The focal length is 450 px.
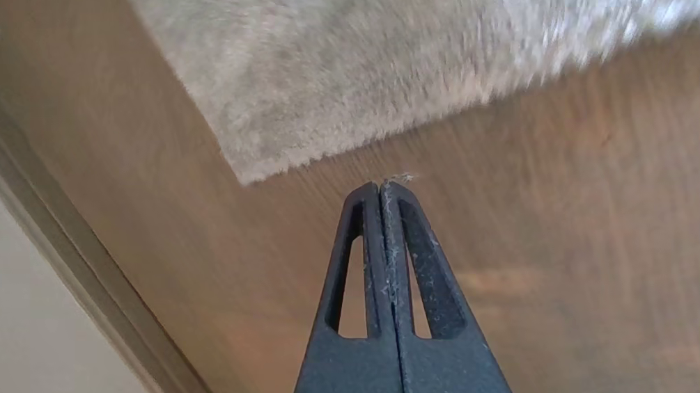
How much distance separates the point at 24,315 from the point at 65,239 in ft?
0.369

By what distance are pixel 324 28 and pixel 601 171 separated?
17.1 cm

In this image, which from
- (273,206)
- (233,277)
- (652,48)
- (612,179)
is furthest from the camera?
(233,277)

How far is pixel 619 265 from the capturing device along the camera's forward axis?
24.8 centimetres

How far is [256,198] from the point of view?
405 mm

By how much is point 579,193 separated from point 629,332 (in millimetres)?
97

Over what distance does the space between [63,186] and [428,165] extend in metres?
0.583

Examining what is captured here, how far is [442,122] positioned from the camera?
26.4cm

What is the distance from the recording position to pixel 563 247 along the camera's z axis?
0.859 ft

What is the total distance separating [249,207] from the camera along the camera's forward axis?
420mm

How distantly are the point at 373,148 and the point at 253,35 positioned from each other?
0.360ft

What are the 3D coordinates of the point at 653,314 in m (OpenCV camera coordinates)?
(0.171, 0.067, 0.251)

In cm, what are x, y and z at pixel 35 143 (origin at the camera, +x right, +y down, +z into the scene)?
(-43.6, -7.3, 61.4)

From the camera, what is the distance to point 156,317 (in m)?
0.695

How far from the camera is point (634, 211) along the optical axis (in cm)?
23.0

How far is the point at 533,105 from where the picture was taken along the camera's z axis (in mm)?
231

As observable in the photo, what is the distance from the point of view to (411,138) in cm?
28.1

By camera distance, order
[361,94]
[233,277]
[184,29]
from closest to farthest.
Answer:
[361,94]
[184,29]
[233,277]

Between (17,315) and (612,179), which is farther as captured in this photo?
(17,315)

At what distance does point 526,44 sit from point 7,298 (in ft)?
2.241

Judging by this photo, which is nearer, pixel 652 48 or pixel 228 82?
pixel 652 48

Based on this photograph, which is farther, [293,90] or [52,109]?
[52,109]

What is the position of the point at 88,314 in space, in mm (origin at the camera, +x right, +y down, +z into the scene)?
(-382, 173, 641)
